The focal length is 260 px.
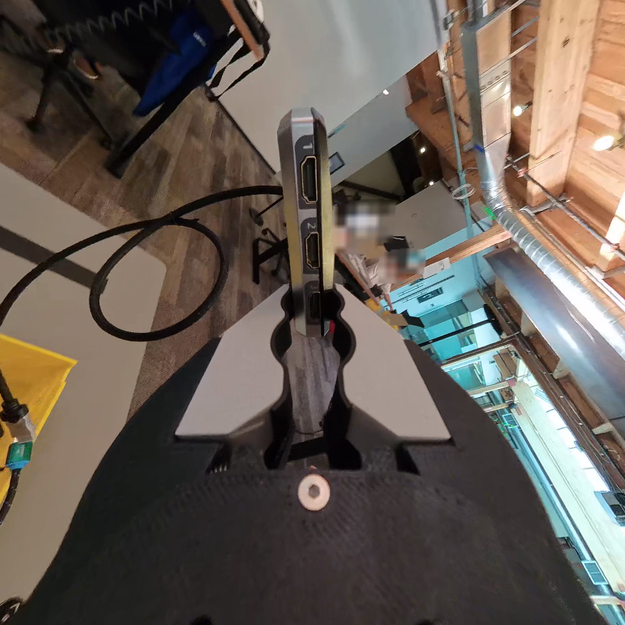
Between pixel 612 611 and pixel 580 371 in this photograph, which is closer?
pixel 580 371

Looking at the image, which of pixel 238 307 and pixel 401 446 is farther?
pixel 238 307

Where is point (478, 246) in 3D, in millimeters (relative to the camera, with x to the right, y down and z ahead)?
(2513, -1001, 3980)

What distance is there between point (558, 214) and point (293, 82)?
157.80 inches

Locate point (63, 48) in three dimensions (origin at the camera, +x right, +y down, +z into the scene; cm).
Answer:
(-125.5, -132.9, 132.1)

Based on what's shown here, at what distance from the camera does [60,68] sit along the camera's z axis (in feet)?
4.39

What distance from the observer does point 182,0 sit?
3.529 feet

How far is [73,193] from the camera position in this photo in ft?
4.45

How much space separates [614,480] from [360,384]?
6.98 metres

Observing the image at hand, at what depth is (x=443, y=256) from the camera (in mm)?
4145

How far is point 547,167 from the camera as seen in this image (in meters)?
3.12

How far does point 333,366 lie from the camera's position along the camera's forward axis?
336.9 cm

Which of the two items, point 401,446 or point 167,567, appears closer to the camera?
point 167,567

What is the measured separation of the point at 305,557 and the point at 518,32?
14.069 ft

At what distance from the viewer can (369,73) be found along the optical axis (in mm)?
3709

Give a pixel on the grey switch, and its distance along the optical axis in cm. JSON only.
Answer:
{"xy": [301, 216], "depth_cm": 10.2}

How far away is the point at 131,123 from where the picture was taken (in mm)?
1993

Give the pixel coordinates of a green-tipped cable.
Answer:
[18,456]

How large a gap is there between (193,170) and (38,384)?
8.576 feet
